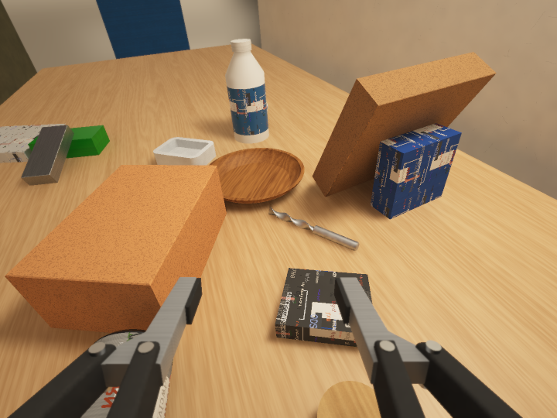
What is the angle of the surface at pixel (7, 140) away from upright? around 90°
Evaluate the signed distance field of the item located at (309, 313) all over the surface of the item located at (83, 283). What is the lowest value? around 80 millimeters
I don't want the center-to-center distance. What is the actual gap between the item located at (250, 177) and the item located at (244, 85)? around 58 millimeters
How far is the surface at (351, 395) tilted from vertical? around 90°
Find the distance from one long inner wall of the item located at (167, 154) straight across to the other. around 44 millimeters
